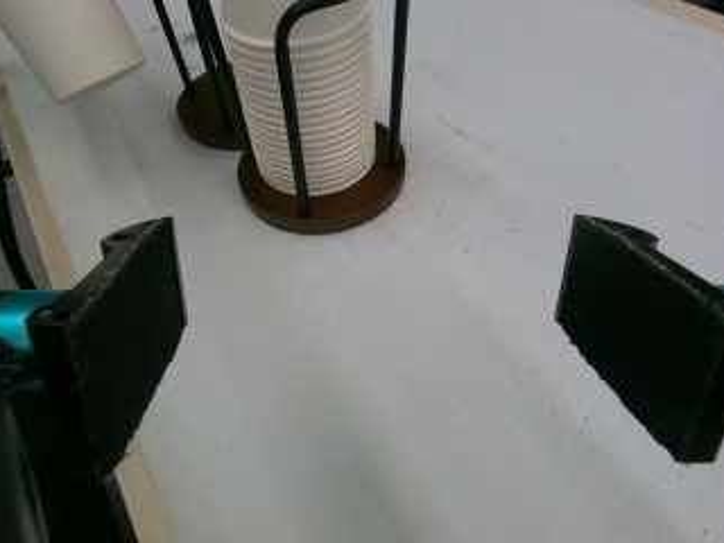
Weighing the table at pixel <532, 136> against the spot at <634, 290> for camera distance, the nearer is the spot at <634, 290>.
Between the table at pixel <532, 136> and the spot at <270, 501>, the distance is 27.4 cm.
Of the spot at <127, 256> and the spot at <270, 501>, the one sitting further away is the spot at <270, 501>.
Looking through the camera, the spot at <369, 141> is about 28.9 cm away.
The spot at <161, 245> appears at a camera distance of 9.7 cm.
The segment joining the spot at <634, 290> and the spot at <127, 256> has a length of 8.9 cm.
Taking depth into account, the spot at <161, 245> and the spot at <369, 141> are 20.9 cm apart.
